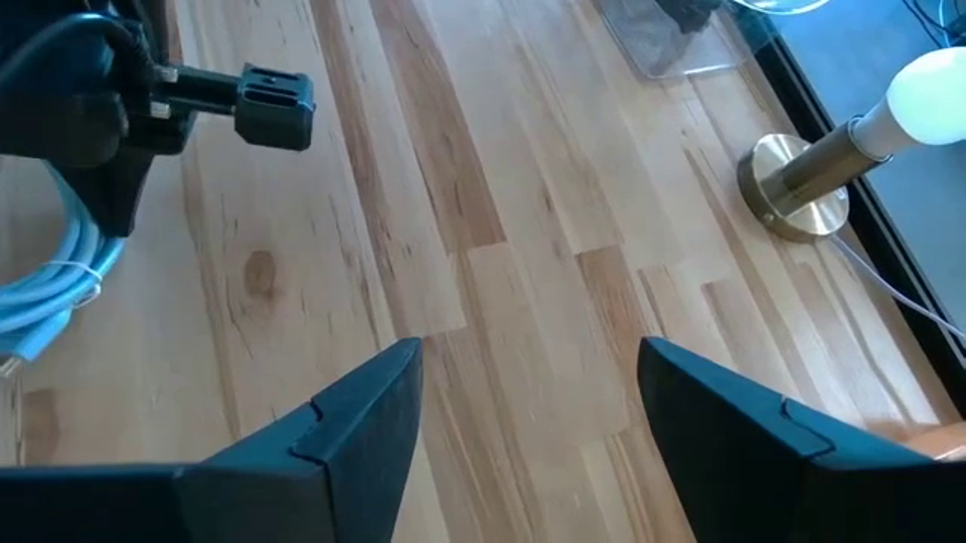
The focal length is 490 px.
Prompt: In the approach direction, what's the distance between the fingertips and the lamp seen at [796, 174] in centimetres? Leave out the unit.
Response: 30.0

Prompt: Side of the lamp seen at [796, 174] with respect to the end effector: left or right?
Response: right

